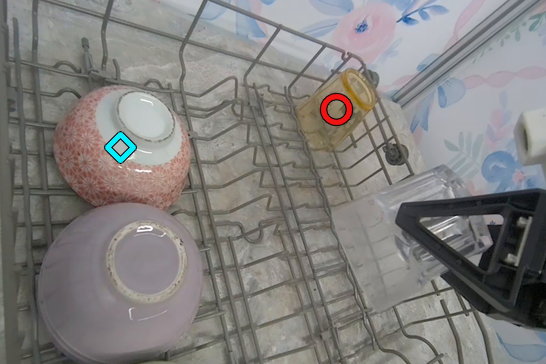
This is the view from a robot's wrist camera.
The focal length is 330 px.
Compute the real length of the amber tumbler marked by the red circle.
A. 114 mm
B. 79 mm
A
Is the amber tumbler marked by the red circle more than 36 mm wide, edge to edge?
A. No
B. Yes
B
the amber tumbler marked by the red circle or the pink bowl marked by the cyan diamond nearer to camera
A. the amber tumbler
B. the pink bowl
B
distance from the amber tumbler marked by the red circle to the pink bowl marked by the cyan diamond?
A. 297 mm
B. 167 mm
A
